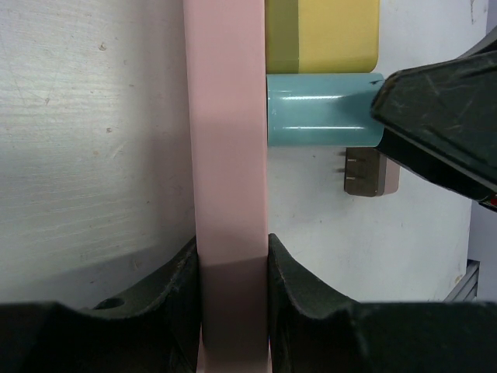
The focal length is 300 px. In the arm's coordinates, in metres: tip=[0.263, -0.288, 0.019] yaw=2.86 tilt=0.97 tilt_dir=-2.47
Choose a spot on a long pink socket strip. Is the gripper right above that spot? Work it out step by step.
Long pink socket strip: pixel (225, 29)
Where the gripper would land: (219, 233)
Error right in the picture ≈ -0.030 m
Error up in the picture ≈ 0.081 m
Picture right, in the arm's axes = (cos(yaw), sin(yaw)) = (cos(2.86), sin(2.86)) = (-0.961, 0.278)
Picture up, in the arm's axes = (-sin(yaw), cos(yaw)) = (-0.278, -0.961)
Move = error right × picture right + error up × picture up = -0.030 × (-0.961, 0.278) + 0.081 × (-0.278, -0.961) = (0.006, -0.086) m
Target = tip + move = (0.263, -0.288) + (0.006, -0.086) = (0.269, -0.374) m
Distance to move = √(0.006² + (-0.086)²) = 0.086 m
Lined up (within 0.02 m)? 0.086 ≥ 0.02, so no
